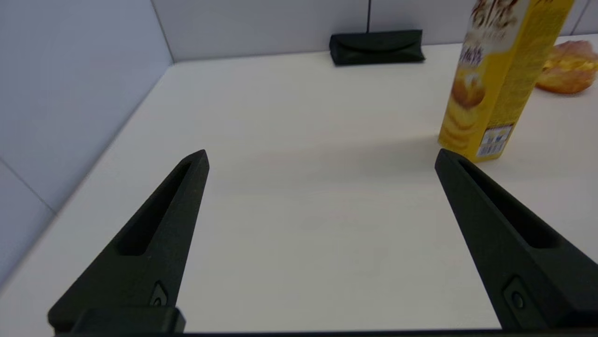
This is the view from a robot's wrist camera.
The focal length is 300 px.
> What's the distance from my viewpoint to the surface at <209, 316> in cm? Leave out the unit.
24.1
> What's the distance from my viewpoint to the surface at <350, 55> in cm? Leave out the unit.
55.4
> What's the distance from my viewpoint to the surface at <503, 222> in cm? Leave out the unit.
8.0
